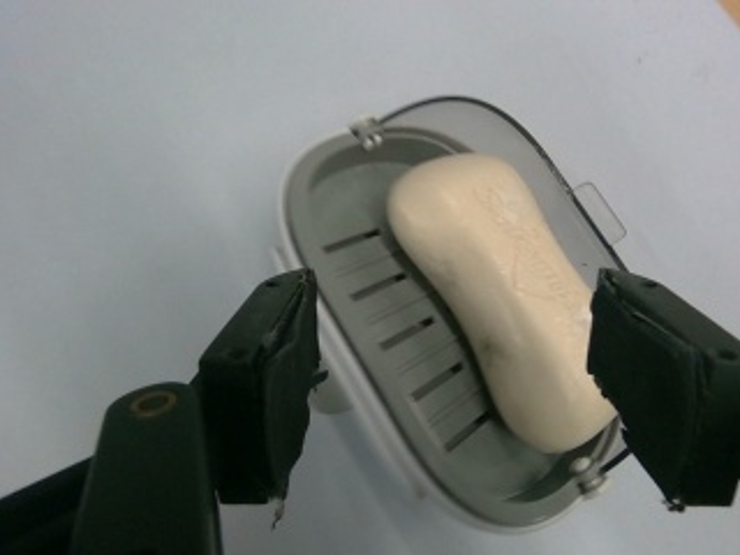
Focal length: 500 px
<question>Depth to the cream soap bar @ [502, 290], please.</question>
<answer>13.6 cm</answer>
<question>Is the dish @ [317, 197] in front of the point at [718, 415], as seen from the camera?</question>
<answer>No</answer>
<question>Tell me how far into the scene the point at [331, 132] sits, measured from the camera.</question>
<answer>21.1 cm</answer>
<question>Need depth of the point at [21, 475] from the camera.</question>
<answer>18.4 cm</answer>
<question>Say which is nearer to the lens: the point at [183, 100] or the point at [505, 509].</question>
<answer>The point at [505, 509]</answer>
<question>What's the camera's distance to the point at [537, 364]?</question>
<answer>13.3 cm</answer>
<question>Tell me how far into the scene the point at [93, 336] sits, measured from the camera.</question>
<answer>19.4 cm</answer>
